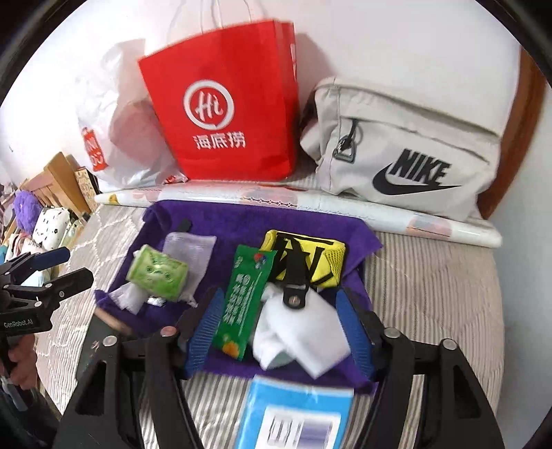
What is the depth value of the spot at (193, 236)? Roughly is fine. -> 0.30 m.
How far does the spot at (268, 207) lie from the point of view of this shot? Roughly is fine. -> 0.29 m.
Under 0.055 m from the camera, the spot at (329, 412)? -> Nope.
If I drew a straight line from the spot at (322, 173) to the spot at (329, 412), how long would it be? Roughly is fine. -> 0.31 m.
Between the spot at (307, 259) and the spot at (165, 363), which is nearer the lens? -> The spot at (165, 363).
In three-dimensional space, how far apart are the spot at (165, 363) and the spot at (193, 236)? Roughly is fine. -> 0.27 m.
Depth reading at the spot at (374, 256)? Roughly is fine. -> 0.28 m.
